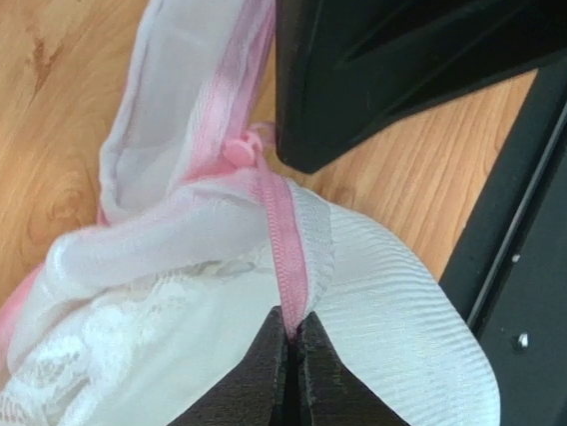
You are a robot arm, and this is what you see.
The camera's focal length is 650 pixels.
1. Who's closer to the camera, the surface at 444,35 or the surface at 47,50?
The surface at 444,35.
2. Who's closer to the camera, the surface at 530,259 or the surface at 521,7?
The surface at 521,7.
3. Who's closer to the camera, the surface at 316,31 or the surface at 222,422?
The surface at 222,422.
